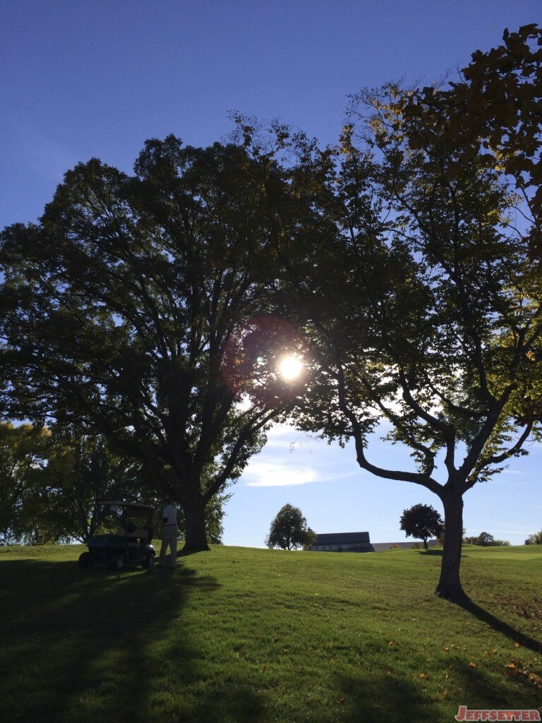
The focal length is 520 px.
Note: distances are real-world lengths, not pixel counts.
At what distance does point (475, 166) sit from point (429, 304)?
4.56m

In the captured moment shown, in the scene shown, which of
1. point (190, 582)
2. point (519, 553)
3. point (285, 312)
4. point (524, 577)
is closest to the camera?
point (190, 582)

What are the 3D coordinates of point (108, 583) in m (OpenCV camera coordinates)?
(-4.76, 6.50, 15.09)

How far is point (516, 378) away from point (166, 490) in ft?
61.2

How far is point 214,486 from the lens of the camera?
28422 millimetres

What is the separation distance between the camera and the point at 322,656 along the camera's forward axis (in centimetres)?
927

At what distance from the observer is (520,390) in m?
19.5

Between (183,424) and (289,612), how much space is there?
16224mm

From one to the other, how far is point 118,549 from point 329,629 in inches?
386

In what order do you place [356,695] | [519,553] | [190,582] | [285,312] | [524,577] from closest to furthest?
[356,695] → [190,582] → [285,312] → [524,577] → [519,553]

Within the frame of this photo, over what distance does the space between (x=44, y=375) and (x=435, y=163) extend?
62.9 ft

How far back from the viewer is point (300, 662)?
8.85 m

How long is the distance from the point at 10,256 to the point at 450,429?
21589mm

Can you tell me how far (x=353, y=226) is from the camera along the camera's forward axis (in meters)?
17.4

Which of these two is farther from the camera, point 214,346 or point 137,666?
point 214,346

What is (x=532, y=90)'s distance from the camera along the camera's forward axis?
20.6ft

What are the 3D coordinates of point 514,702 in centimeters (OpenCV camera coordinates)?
(379, 529, 801)

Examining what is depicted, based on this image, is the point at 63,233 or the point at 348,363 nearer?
the point at 348,363

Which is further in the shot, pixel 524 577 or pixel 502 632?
pixel 524 577

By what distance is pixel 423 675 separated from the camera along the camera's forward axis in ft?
29.0

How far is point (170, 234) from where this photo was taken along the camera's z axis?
27016 millimetres

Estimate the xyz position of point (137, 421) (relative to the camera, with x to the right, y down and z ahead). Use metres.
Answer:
(-6.82, 3.04, 26.30)

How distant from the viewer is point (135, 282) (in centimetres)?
2862
